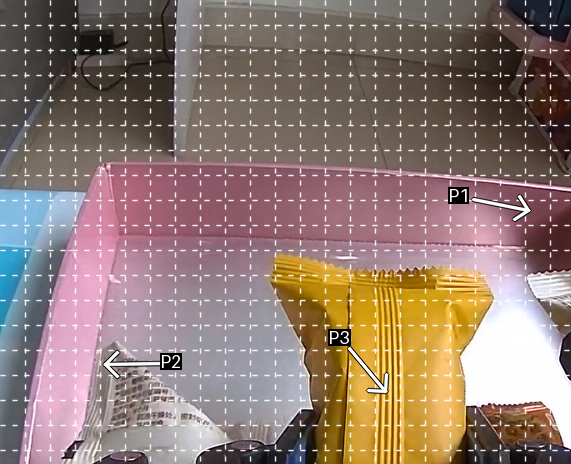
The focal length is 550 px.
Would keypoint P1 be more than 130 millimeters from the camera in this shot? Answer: Yes
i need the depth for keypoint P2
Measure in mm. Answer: 163
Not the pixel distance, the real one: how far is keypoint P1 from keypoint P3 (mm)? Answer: 186
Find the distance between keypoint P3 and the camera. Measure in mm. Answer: 117
